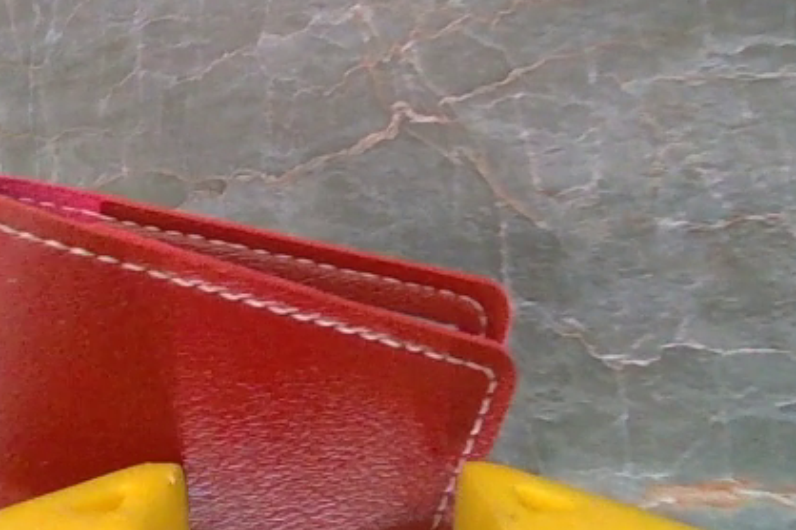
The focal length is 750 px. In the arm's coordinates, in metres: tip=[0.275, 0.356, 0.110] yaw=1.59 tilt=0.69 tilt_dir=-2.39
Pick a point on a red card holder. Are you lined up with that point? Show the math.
Red card holder: at (101, 334)
Going straight down, the gripper lands at: (328, 494)
Error right in the image ≈ -0.024 m
Error up in the image ≈ 0.020 m
Image right, in the arm's axes = (cos(yaw), sin(yaw)) = (cos(1.59), sin(1.59)) = (-0.019, 1.000)
Image up, in the arm's axes = (-sin(yaw), cos(yaw)) = (-1.000, -0.019)
Move = error right · image right + error up · image up = -0.024 · (-0.019, 1.000) + 0.020 · (-1.000, -0.019) = (-0.020, -0.024) m
New position = tip + move = (0.275, 0.356) + (-0.020, -0.024) = (0.255, 0.332) m
Distance to move = √((-0.020)² + (-0.024)²) = 0.031 m
Lined up (within 0.02 m)? 0.031 ≥ 0.02, so no
